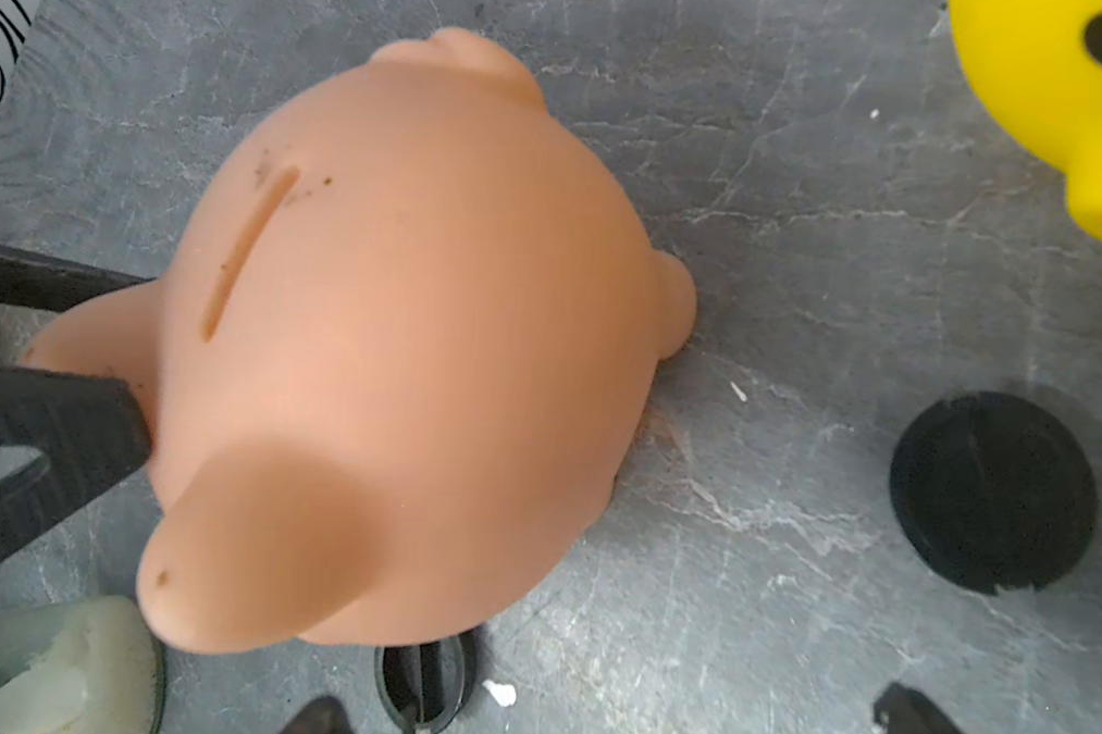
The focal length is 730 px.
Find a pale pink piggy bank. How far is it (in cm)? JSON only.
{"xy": [415, 312], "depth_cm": 11.9}
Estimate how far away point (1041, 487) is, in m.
0.145
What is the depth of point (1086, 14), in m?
0.089
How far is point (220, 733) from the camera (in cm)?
25.9
